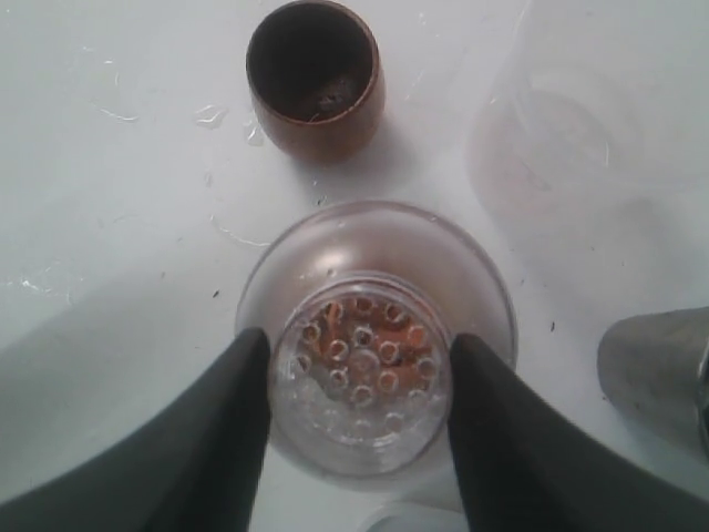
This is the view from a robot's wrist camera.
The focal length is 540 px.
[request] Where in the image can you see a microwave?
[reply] Not in this picture
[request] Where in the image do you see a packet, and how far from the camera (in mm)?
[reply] Packet not found
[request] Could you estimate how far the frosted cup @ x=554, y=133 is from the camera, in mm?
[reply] 325
